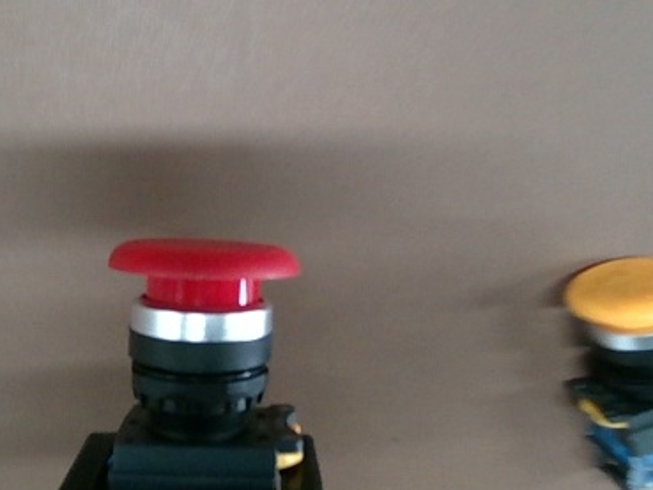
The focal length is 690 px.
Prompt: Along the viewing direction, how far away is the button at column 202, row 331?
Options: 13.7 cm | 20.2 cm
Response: 13.7 cm

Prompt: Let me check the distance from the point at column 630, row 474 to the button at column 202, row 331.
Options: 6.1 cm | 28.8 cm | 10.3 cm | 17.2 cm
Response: 17.2 cm

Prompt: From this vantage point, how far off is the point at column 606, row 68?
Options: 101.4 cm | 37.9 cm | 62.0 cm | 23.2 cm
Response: 23.2 cm

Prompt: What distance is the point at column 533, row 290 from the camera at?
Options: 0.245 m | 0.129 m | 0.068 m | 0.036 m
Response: 0.245 m

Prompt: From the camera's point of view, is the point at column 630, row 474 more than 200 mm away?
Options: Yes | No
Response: Yes

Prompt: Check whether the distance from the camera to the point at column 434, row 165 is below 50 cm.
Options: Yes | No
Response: Yes

